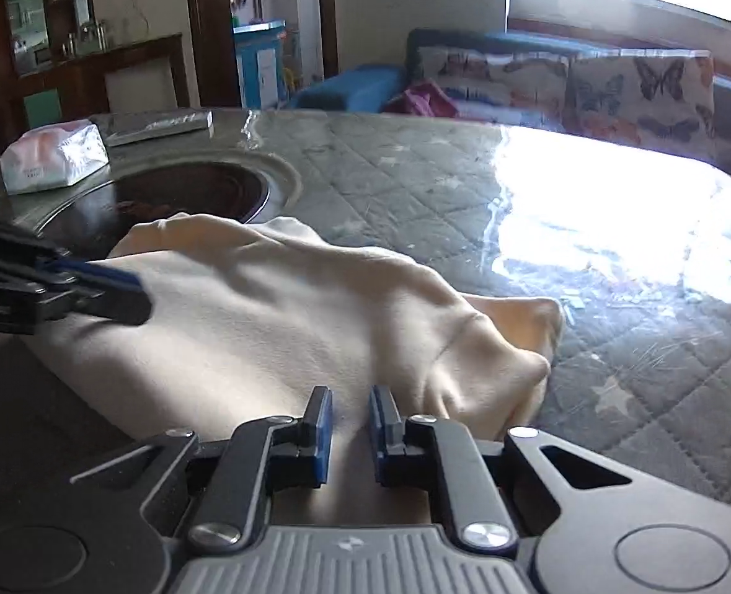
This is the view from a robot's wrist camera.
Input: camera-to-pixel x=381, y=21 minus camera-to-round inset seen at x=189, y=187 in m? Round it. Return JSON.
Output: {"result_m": 1.4}
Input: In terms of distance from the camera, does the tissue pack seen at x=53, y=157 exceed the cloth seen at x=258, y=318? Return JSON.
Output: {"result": true}
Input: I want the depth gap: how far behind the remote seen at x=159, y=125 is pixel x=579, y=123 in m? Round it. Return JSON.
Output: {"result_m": 1.0}
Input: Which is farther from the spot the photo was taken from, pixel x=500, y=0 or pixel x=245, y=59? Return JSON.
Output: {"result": "pixel x=245, y=59"}
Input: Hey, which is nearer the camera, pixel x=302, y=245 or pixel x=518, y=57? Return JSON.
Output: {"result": "pixel x=302, y=245"}
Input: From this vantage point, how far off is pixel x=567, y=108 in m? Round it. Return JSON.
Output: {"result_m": 1.6}
